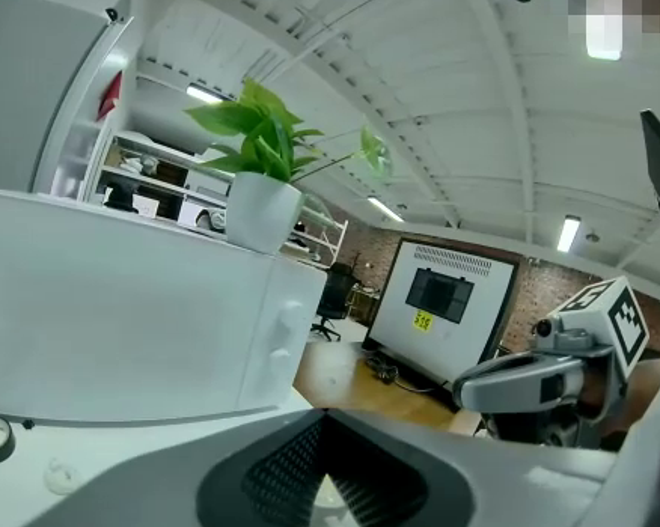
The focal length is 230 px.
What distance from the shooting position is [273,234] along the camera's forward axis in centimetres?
26.7

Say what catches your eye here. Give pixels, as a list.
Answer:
- container [326, 521]

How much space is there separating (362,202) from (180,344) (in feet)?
15.567

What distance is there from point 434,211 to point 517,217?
154.0 cm

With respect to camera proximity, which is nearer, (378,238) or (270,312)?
(270,312)

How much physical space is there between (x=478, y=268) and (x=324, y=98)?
2.699 meters

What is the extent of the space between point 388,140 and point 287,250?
6.441 ft

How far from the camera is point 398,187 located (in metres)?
4.202

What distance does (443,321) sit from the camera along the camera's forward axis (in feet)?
2.188

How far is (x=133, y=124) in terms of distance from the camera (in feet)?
8.750

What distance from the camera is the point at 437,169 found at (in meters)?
3.200

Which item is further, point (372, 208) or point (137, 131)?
point (372, 208)

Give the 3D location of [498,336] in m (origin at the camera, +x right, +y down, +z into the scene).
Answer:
(0.512, 0.201, 0.581)

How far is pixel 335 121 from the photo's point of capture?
2.852 m

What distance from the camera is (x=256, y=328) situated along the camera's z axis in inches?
11.05

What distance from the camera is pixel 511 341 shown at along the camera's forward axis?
11.275 ft

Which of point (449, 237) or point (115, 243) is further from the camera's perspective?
point (449, 237)

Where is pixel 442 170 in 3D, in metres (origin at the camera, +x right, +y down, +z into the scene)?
(1.647, -1.405, 3.186)
